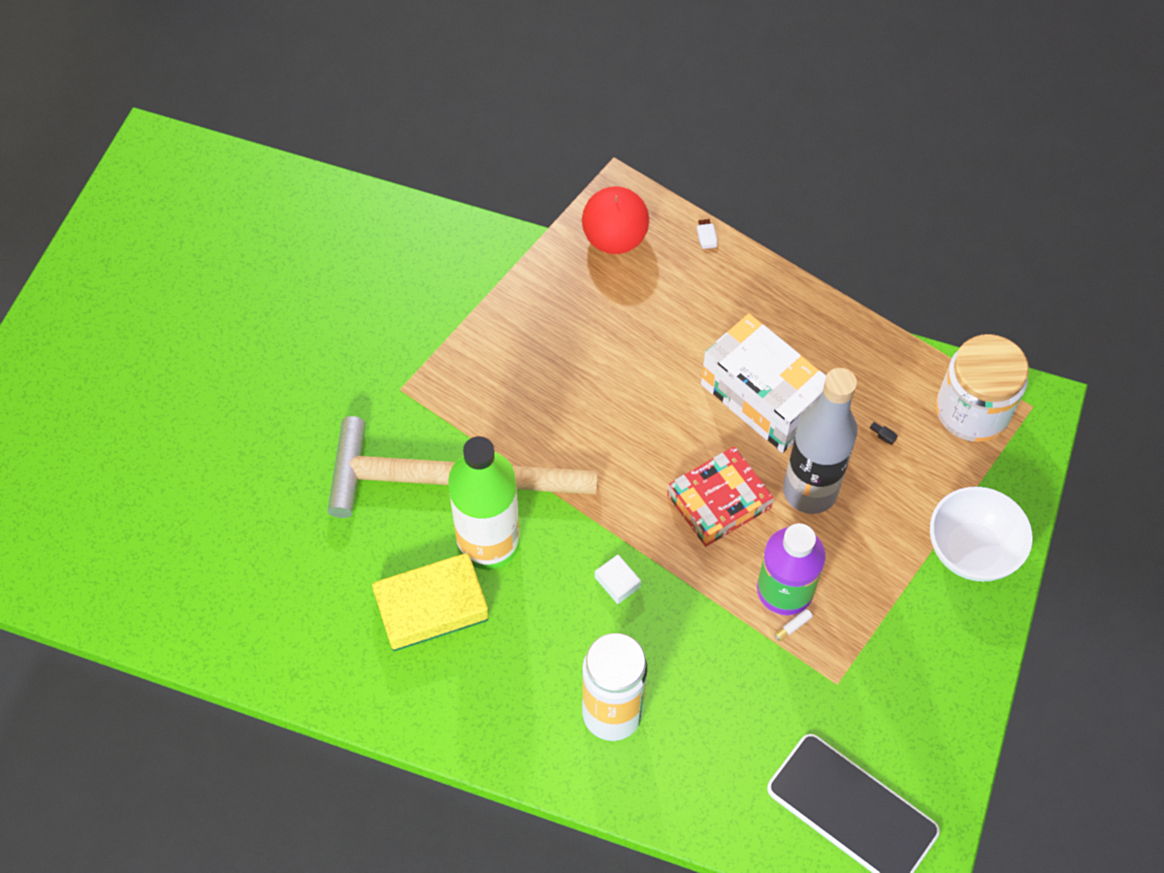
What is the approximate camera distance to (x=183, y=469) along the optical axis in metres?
1.800

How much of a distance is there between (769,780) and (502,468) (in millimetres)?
407

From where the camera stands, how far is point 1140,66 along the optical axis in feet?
9.568

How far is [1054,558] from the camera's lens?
2.466 meters

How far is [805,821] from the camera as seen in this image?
5.299ft

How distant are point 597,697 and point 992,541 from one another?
1.597 ft

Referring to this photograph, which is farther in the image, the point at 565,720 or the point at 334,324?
the point at 334,324

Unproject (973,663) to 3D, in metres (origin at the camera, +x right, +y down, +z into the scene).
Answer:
(0.402, 0.233, 1.698)

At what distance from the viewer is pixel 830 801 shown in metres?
1.621

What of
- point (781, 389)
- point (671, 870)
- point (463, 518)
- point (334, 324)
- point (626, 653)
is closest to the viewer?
point (626, 653)

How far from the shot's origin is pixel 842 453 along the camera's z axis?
1661mm

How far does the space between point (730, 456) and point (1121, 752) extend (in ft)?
2.998

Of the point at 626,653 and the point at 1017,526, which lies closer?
the point at 626,653

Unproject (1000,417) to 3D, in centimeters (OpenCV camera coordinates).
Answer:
(44.8, -2.0, 177.0)

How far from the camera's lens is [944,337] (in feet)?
8.690

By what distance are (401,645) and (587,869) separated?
27.26 inches

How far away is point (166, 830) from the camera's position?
2.266 meters
